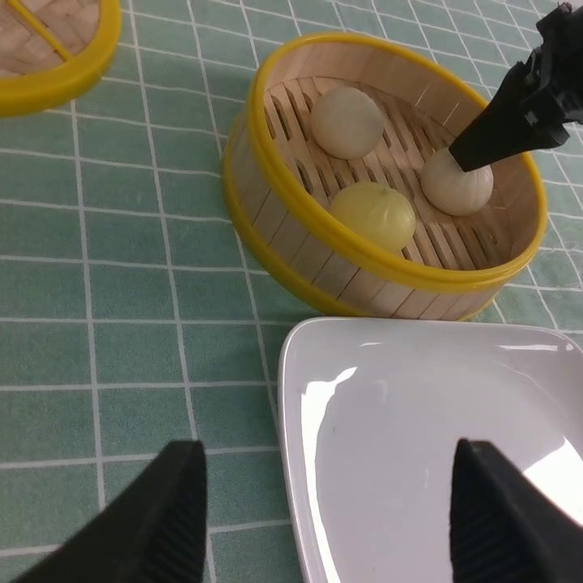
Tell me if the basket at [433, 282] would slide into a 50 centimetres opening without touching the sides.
yes
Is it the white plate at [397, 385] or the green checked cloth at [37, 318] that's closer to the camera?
the green checked cloth
